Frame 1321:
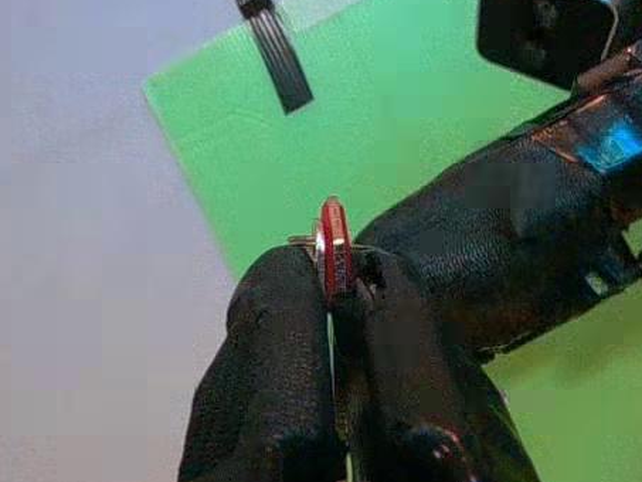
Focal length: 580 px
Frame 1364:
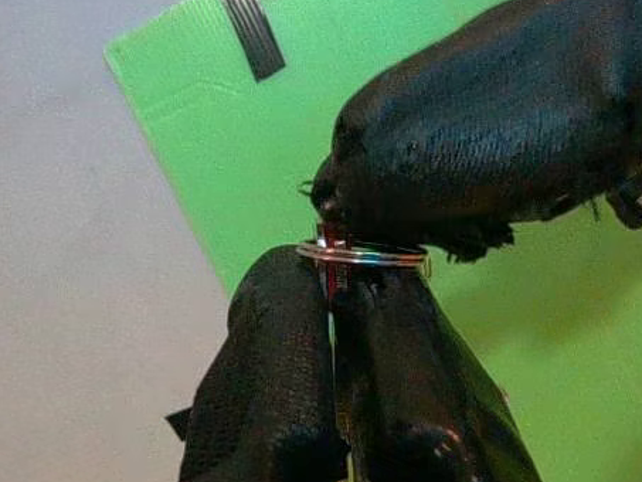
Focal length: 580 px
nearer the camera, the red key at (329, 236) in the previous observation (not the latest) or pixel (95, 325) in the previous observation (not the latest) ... The red key at (329, 236) in the previous observation (not the latest)
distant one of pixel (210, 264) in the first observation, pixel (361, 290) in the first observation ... Pixel (210, 264) in the first observation
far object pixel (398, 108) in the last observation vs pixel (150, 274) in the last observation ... Pixel (150, 274) in the last observation
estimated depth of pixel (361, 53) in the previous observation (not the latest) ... 31.1 cm
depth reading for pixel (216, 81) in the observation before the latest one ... 31.9 cm
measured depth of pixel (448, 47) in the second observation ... 7.5 cm
